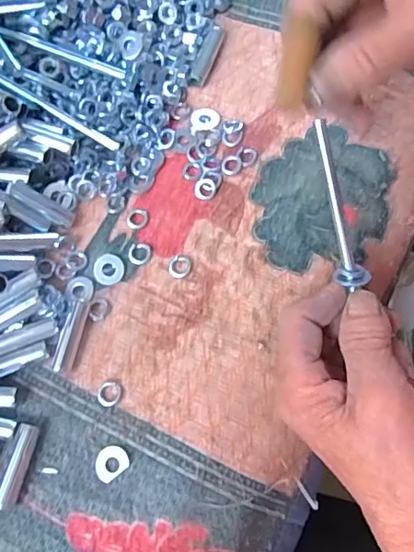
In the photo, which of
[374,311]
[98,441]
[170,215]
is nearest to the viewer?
[374,311]

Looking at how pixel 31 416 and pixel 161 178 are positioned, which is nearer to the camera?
pixel 31 416

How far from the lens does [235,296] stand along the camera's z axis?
30.4 cm

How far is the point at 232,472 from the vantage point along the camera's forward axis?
28.1 centimetres

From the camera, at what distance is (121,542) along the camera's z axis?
26.5cm

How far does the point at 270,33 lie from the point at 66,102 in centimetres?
14.7

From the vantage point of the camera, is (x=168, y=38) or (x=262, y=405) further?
(x=168, y=38)

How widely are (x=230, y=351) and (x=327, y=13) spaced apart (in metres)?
0.176

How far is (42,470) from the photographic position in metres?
0.281

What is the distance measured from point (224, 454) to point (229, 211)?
5.60 inches

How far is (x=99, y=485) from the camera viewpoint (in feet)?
0.904

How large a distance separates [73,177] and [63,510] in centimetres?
19.6

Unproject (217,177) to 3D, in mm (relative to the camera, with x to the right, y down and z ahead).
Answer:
(6, -63, 330)

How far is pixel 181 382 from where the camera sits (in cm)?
28.9

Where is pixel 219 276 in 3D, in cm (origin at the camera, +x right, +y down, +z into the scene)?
(0.6, 0.0, 31.0)

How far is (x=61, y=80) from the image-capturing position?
0.334 metres

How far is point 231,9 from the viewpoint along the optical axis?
1.209 feet

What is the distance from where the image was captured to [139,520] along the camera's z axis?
268 millimetres

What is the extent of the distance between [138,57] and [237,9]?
3.32 inches

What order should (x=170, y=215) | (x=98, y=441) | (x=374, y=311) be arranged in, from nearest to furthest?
(x=374, y=311)
(x=98, y=441)
(x=170, y=215)

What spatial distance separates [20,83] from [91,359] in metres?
0.180

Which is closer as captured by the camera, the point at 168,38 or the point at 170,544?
the point at 170,544

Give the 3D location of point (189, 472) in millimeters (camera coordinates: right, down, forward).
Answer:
(-10, 103, 274)
